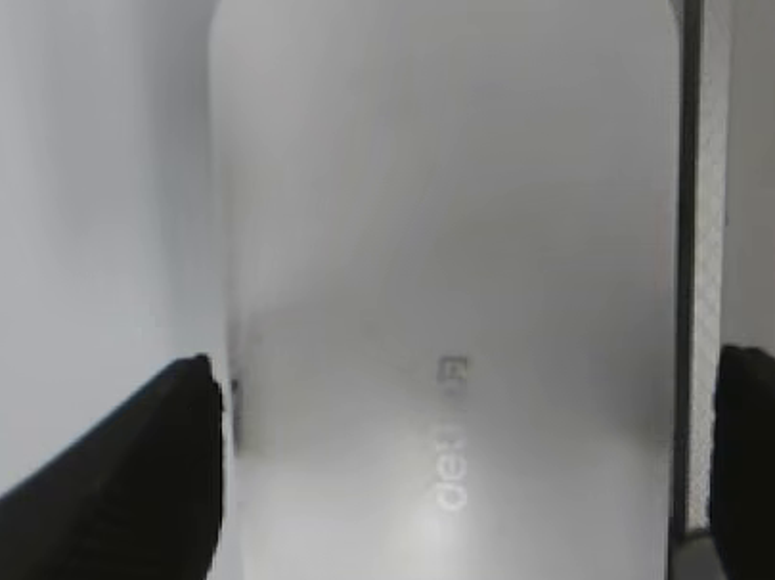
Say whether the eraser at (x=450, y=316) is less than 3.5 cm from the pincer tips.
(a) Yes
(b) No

(a) Yes

